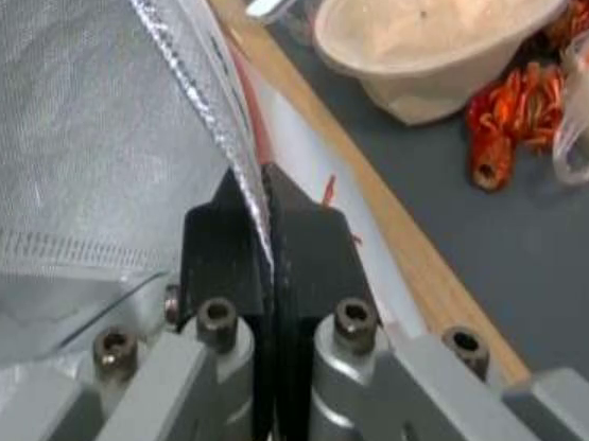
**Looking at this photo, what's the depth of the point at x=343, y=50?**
Around 40.8 cm.

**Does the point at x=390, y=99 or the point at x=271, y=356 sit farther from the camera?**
That's the point at x=390, y=99.

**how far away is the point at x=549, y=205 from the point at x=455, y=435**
My estimate is 33.4 cm.

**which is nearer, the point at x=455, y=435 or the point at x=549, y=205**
Looks like the point at x=455, y=435.

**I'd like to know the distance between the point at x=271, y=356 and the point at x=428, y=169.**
Close to 32.0 cm.

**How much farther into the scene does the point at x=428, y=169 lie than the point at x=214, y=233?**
That's about 29.1 cm.

